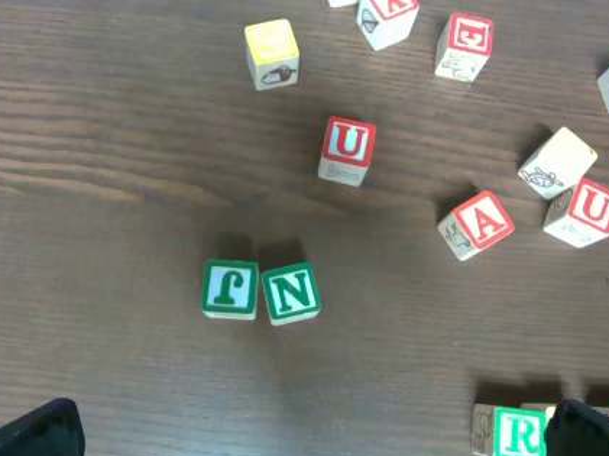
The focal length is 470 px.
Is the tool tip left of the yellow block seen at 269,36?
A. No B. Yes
A. No
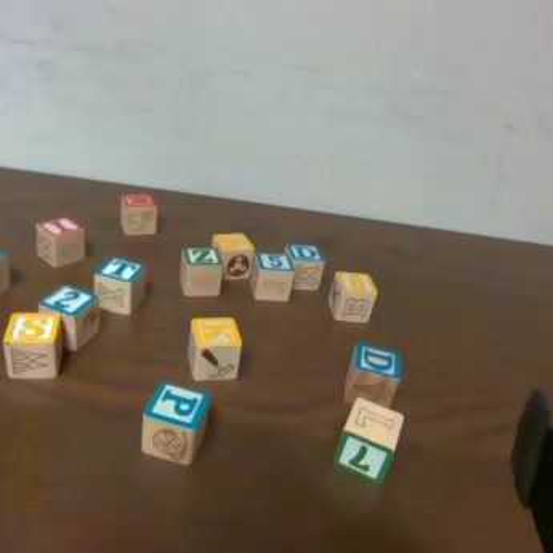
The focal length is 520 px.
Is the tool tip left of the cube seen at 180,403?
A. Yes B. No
B. No
